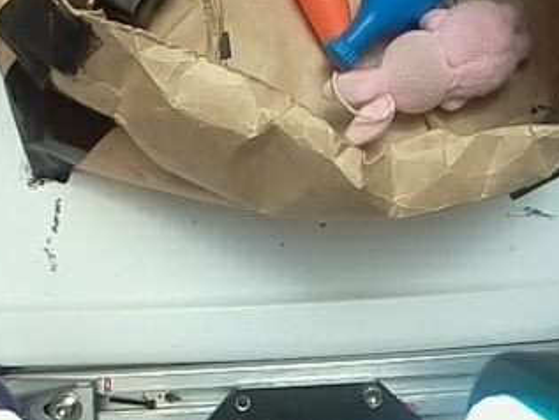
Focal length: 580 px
- Does the point at (334,235) lie farther from the camera than the point at (397,170)?
- yes
- The point at (538,20): more than 20cm from the lens or not?
- yes
- Say the depth of the point at (64,223).
- about 29.0cm
